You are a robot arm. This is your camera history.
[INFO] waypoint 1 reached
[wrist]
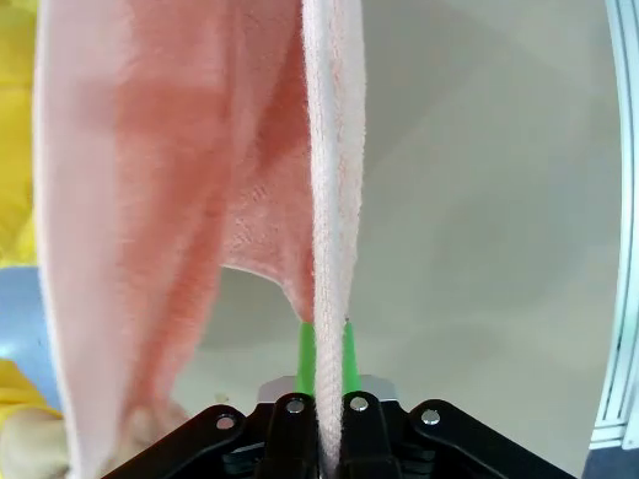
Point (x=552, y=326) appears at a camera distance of 461 mm.
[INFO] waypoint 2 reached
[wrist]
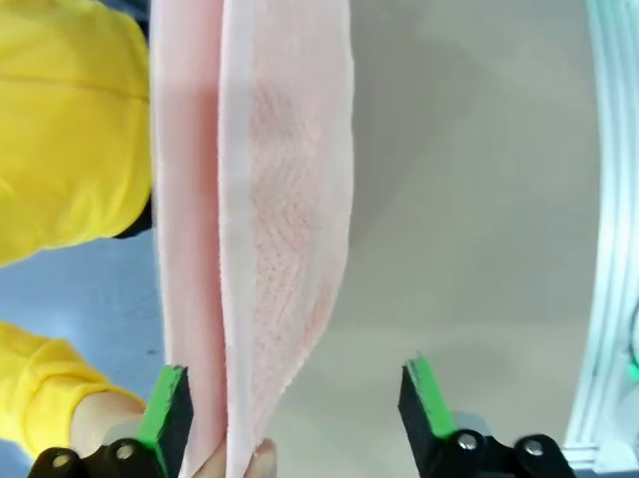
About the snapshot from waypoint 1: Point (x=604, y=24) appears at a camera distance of 388 mm.
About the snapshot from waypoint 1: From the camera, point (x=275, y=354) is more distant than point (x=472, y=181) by 82 mm.
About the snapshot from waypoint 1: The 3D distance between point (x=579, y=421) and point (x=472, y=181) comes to 344 mm.
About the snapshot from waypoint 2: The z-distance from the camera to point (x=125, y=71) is 527 mm.
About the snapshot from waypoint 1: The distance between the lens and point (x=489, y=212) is 455 mm.
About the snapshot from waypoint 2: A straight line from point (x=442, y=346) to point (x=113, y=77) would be 553 mm long.
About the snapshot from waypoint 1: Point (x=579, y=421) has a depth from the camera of 472 mm.
